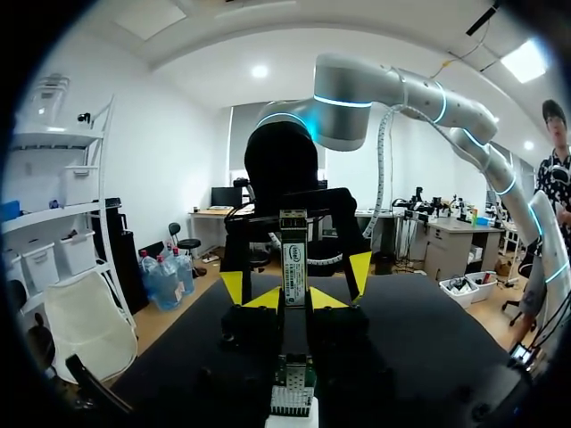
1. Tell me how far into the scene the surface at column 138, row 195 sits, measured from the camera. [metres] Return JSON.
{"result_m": 1.55}
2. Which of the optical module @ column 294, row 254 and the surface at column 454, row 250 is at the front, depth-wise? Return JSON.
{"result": "optical module @ column 294, row 254"}
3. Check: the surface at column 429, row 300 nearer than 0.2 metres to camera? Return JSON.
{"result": false}
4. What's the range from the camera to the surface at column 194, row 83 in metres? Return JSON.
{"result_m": 1.81}
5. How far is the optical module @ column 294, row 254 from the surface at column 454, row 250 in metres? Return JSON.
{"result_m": 1.98}
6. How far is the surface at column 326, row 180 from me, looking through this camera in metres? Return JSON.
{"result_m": 2.59}
